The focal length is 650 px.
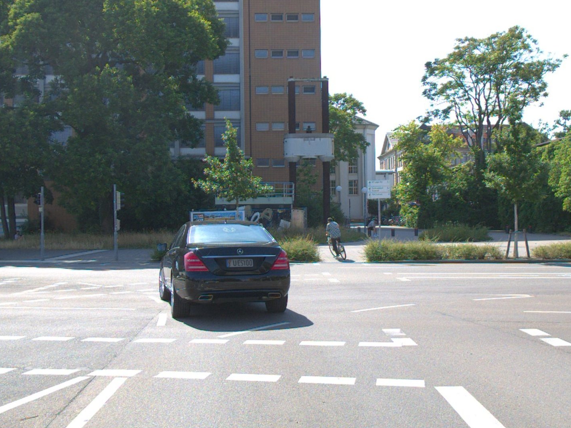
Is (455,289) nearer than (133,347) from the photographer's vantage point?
No

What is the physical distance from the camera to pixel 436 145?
67.3 m

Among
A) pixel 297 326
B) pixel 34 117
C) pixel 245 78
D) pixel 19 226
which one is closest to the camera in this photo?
pixel 297 326

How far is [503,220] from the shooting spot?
5025 cm

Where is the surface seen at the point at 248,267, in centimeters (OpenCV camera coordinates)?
(-54, 74, 939)

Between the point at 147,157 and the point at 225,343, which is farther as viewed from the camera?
the point at 147,157

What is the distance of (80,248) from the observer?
1521 inches

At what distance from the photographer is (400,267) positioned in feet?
77.8

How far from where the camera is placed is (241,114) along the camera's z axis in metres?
67.2

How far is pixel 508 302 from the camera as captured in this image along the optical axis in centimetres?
1160

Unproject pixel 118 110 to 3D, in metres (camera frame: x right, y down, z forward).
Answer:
(-10.27, -6.10, 39.98)

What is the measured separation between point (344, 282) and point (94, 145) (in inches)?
1097

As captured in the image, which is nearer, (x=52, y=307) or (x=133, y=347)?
(x=133, y=347)

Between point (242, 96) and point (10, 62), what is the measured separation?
32283 mm

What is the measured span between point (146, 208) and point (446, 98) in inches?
1177

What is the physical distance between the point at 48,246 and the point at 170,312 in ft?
101

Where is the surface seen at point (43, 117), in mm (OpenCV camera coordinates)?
(-14510, -5497, 38931)

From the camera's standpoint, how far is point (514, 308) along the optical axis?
422 inches

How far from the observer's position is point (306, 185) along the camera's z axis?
2172 inches

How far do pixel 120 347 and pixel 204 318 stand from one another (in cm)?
256

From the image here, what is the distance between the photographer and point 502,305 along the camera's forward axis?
11.2m

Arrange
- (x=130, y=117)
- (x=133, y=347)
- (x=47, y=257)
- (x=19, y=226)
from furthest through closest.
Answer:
(x=19, y=226) → (x=130, y=117) → (x=47, y=257) → (x=133, y=347)

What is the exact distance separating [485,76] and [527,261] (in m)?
36.9
